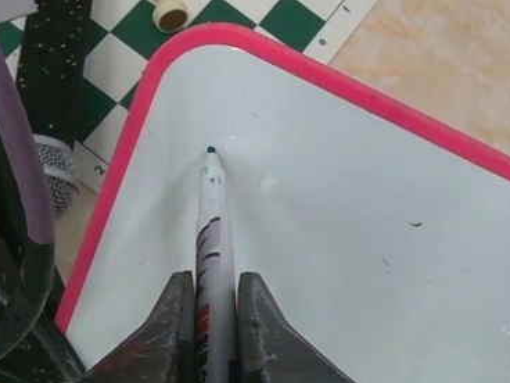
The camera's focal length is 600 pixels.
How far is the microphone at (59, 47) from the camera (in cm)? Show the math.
Physical size: about 3.9 cm
Edge pixels: (22, 43), (87, 50)
Apparent size = sqrt((87 - 22)^2 + (50 - 43)^2) = 65 px
Depth = focal length * physical size / apparent size = 600 * 3.9 / 65 = 36.0 cm
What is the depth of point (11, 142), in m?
0.14
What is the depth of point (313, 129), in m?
0.19
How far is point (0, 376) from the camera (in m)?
0.24
